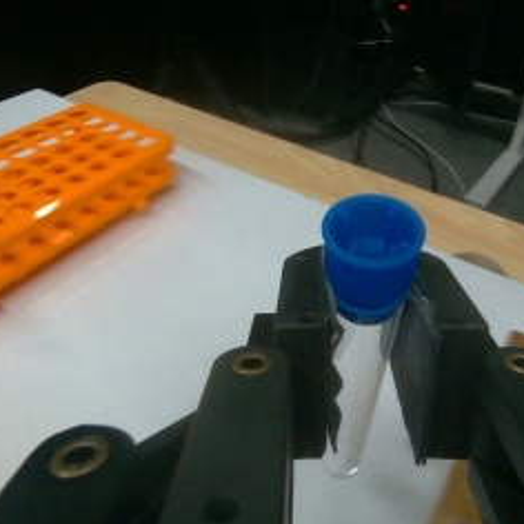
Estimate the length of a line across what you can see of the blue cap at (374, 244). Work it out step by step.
Real span ≈ 2.1 cm
Opposite edges: (374, 194), (374, 323)
Span in pixels = 323 - 194 = 129 px
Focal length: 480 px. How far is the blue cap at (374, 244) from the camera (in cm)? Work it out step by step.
Distance = focal length × real span / span in pixels = 480 × 2.1 / 129 = 7.8 cm
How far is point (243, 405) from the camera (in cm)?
6.2
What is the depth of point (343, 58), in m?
1.474
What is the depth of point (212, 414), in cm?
6.0
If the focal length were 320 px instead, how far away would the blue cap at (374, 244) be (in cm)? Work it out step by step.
Distance = focal length × real span / span in pixels = 320 × 2.1 / 129 = 5.2 cm
